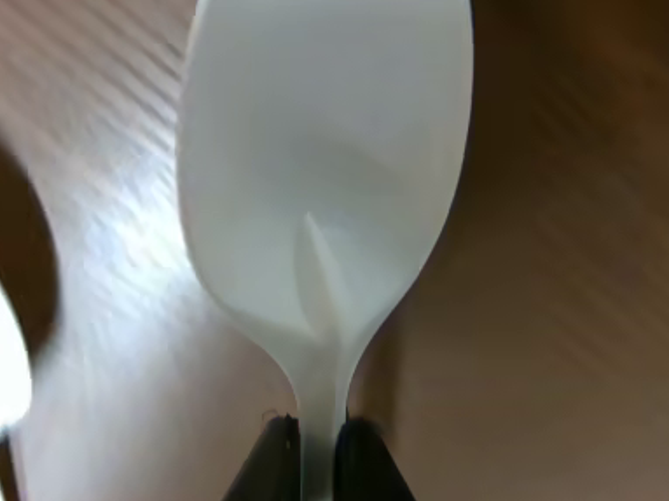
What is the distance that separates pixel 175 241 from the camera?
109 mm

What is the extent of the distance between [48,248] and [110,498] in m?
0.074

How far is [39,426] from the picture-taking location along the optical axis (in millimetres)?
132

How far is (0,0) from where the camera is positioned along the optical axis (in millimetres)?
89

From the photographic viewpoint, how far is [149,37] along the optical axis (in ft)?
0.300

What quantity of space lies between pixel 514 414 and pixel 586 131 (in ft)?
0.215

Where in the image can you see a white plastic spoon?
(325, 124)

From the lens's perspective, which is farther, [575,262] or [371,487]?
[575,262]

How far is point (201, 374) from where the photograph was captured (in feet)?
0.410

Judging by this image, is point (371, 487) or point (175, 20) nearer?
point (371, 487)

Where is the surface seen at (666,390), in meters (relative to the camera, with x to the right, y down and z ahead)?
(0.073, 0.031, 0.127)

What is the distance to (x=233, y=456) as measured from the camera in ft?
0.450

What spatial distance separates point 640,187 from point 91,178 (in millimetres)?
100

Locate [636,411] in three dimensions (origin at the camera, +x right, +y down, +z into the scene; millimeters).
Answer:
(68, 36, 130)

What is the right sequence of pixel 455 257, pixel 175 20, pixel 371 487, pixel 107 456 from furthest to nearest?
pixel 107 456 > pixel 455 257 > pixel 175 20 > pixel 371 487

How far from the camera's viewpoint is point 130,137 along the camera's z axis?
99 mm

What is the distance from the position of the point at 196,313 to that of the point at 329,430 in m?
0.040

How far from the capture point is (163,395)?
0.419 ft
